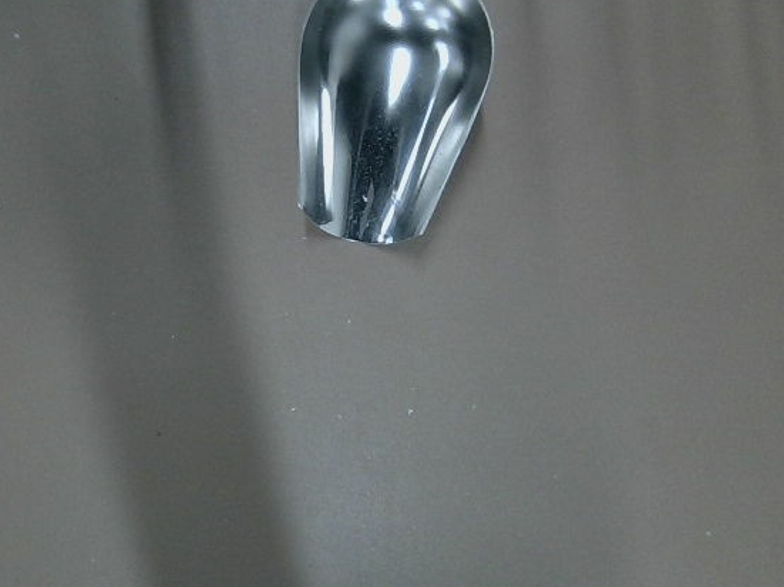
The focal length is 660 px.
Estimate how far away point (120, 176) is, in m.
0.368
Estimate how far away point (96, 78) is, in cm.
36.5
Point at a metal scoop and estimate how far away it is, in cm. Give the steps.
Location: (396, 51)
Opposite edges: (300, 75), (484, 90)
Apparent span = √((484 - 300)² + (90 - 75)²) = 185 px
Physical span ≈ 9.3 cm
Distance from the camera = focal length × physical span / apparent span = 660 × 9.3 / 185 = 33.2 cm
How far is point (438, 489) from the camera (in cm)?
38.0
